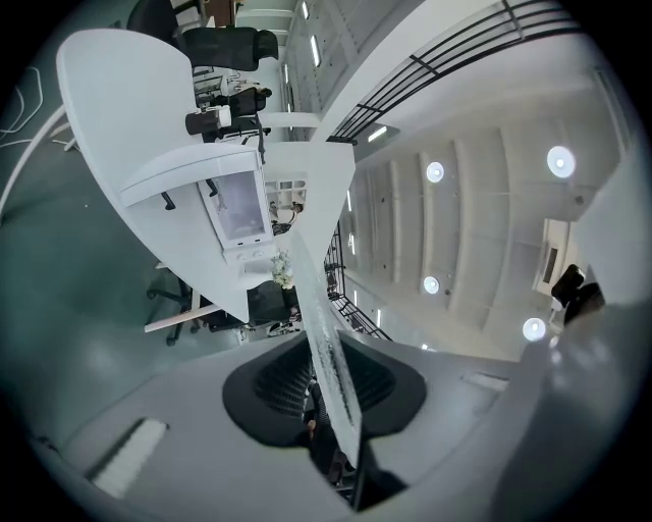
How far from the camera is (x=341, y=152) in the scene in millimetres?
3144

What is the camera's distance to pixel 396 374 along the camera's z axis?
55 mm

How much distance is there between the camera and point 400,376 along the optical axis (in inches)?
2.10
